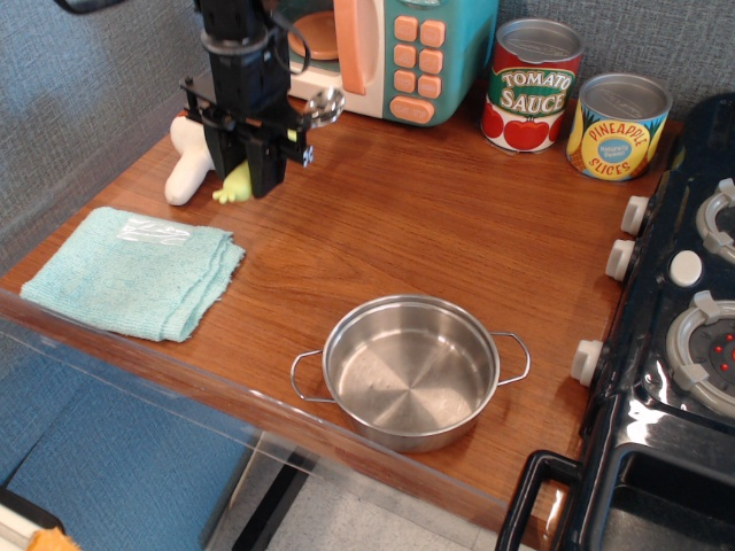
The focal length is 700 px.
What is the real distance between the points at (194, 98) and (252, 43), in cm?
8.2
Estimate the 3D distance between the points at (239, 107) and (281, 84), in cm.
3.6
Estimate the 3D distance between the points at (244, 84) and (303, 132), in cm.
4.6
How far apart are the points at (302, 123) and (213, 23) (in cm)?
7.8
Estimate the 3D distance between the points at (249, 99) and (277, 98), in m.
0.027
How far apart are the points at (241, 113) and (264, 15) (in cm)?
6.4
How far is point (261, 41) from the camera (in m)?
0.418
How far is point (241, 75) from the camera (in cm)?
42.5
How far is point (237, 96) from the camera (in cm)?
43.9
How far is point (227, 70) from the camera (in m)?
0.428
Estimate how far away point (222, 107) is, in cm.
45.1
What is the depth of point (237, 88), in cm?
43.4
